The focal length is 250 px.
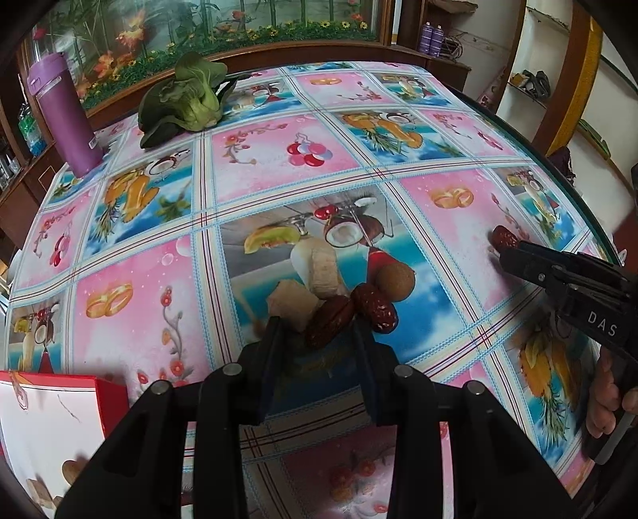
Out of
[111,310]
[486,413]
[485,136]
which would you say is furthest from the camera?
[485,136]

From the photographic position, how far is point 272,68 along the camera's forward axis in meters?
0.353

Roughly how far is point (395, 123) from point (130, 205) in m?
0.306

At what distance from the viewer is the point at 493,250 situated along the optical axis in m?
0.156

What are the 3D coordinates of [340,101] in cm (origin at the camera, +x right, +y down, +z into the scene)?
(3.3, -22.5, 28.7)

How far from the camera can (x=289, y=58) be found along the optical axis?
80.4 centimetres

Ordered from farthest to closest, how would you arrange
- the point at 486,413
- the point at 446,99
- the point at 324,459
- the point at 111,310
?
1. the point at 446,99
2. the point at 111,310
3. the point at 324,459
4. the point at 486,413

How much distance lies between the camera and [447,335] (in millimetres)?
122

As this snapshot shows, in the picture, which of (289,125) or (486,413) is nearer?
(486,413)

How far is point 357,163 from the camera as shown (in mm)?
199

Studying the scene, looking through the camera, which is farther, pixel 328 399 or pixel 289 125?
pixel 289 125

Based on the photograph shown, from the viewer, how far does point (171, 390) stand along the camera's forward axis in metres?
0.061

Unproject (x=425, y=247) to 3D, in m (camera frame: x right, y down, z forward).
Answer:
(0.074, -0.011, 0.155)

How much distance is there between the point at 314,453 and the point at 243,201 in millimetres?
168

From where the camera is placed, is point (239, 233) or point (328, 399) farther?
point (239, 233)

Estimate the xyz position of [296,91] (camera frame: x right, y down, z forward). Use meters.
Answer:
(-0.029, -0.257, 0.302)

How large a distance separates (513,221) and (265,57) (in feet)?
3.629

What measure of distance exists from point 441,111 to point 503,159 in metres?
0.132

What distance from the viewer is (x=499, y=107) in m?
0.796

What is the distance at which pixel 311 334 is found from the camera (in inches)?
4.47

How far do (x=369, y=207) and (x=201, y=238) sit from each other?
0.393 feet

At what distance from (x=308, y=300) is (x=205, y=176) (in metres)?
0.154

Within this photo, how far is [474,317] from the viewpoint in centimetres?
12.8
